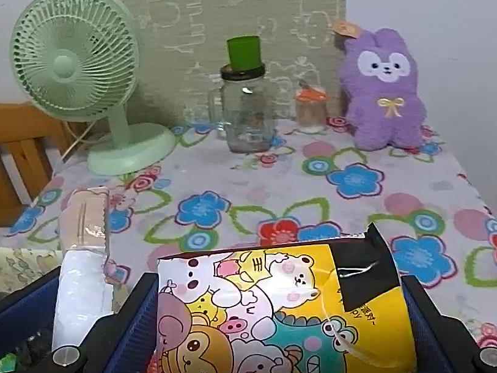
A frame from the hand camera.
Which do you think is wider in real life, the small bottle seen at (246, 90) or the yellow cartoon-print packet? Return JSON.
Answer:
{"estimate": "small bottle"}
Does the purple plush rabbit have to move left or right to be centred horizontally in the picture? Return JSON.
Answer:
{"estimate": "left"}
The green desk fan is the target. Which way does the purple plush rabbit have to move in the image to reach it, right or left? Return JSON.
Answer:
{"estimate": "left"}
